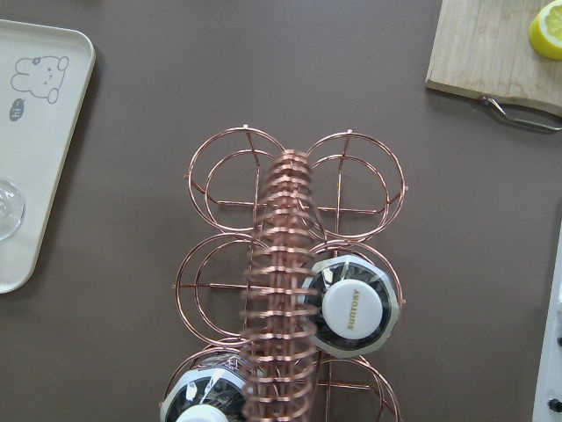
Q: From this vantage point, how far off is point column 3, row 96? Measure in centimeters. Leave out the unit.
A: 47.4
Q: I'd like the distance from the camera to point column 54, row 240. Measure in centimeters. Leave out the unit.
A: 44.4
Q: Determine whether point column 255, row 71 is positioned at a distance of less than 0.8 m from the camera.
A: yes
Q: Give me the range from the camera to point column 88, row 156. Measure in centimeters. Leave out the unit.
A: 45.8
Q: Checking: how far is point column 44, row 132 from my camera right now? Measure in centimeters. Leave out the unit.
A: 46.3
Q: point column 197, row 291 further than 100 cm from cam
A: no
